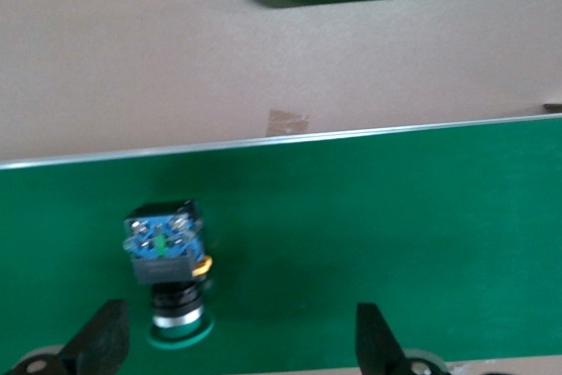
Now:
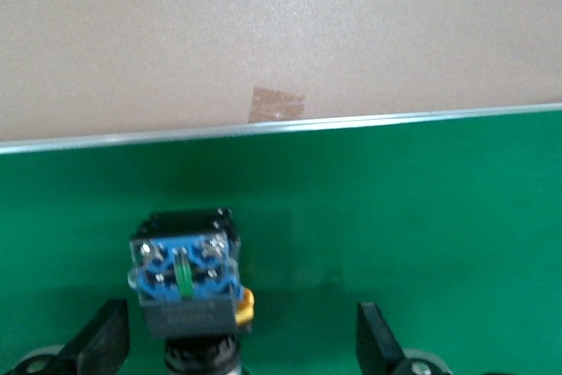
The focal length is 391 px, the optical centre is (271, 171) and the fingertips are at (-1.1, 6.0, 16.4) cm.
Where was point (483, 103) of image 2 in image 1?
[449, 118]
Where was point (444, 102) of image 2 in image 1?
[417, 118]
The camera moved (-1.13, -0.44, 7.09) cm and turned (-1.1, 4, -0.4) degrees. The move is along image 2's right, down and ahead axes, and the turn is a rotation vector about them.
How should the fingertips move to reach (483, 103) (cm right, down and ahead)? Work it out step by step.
Match in image 1: (449, 118)
Lens distortion: small
Without the rotation = (449, 118) rotated by (1.1, -4, 0.4) degrees = (418, 113)
Shift in x = 418 − 483 = -65 px
Pixels from centre = 418 − 271 = 147 px
Depth = (focal length × move right − pixels from centre × move ahead) ÷ shift = (391 × (-1.13) − 147 × 7.09) ÷ (-65) = (-441.83 − 1042.23) ÷ (-65) = -1484.06 ÷ (-65) = 22.8 cm
Right of the camera = (x − centre x) × depth ÷ focal length = (483 − 271) × 22.8 ÷ 391 = 12.4 cm
Down from the camera = (y − centre y) × depth ÷ focal length = (103 − 171) × 22.8 ÷ 391 = -4.0 cm
From the fingertips = (right, down, depth) − fingertips = (12.4, -4.0, 22.8) − (-1.1, 6.0, 16.4) = (13.5, -10.0, 6.4) cm
Between the fingers? no
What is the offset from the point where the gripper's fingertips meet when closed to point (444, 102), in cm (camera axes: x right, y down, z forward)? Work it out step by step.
Match in image 1: (417, 118)
Lens distortion: small
Without the rotation = (417, 118) rotated by (1.1, -4, 0.4) degrees = (387, 113)
Shift in x = 387 − 444 = -57 px
Pixels from centre = 387 − 271 = 116 px
Depth = (focal length × move right − pixels from centre × move ahead) ÷ shift = (391 × (-1.13) − 116 × 7.09) ÷ (-57) = (-441.83 − 822.44) ÷ (-57) = -1264.27 ÷ (-57) = 22.2 cm
Right of the camera = (x − centre x) × depth ÷ focal length = (444 − 271) × 22.2 ÷ 391 = 9.8 cm
Down from the camera = (y − centre y) × depth ÷ focal length = (102 − 171) × 22.2 ÷ 391 = -3.9 cm
From the fingertips = (right, down, depth) − fingertips = (9.8, -3.9, 22.2) − (-1.1, 6.0, 16.4) = (10.9, -9.9, 5.8) cm
Between the fingers? no
